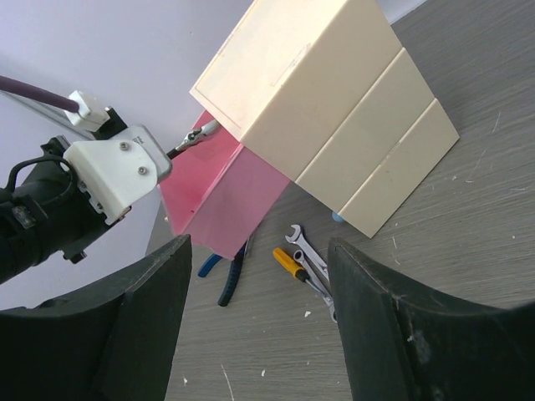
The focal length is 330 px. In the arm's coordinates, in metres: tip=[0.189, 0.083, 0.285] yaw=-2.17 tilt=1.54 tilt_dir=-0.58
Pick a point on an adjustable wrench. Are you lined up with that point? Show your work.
Adjustable wrench: pixel (298, 238)
Going straight down, the gripper lands at: (466, 352)
Gap right in the picture ≈ -0.180 m
Gap up in the picture ≈ 0.203 m
Picture right, in the arm's axes = (cos(yaw), sin(yaw)) = (cos(-2.17), sin(-2.17)) = (-0.564, -0.826)
Picture up, in the arm's axes = (-sin(yaw), cos(yaw)) = (0.826, -0.564)
Move = gap right × picture right + gap up × picture up = -0.180 × (-0.564, -0.826) + 0.203 × (0.826, -0.564) = (0.269, 0.034) m
Target = tip + move = (0.189, 0.083) + (0.269, 0.034) = (0.458, 0.117) m
Length of the move = √(0.269² + 0.034²) = 0.271 m
Lined up (within 0.02 m)? 0.271 ≥ 0.02, so no
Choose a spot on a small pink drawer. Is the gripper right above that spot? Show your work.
Small pink drawer: pixel (220, 190)
Going straight down, the gripper lands at: (466, 352)
Gap right in the picture ≈ -0.102 m
Gap up in the picture ≈ 0.125 m
Picture right, in the arm's axes = (cos(yaw), sin(yaw)) = (cos(-2.17), sin(-2.17)) = (-0.564, -0.826)
Picture up, in the arm's axes = (-sin(yaw), cos(yaw)) = (0.826, -0.564)
Move = gap right × picture right + gap up × picture up = -0.102 × (-0.564, -0.826) + 0.125 × (0.826, -0.564) = (0.161, 0.014) m
Target = tip + move = (0.189, 0.083) + (0.161, 0.014) = (0.350, 0.097) m
Length of the move = √(0.161² + 0.014²) = 0.162 m
Lined up (within 0.02 m)? 0.162 ≥ 0.02, so no
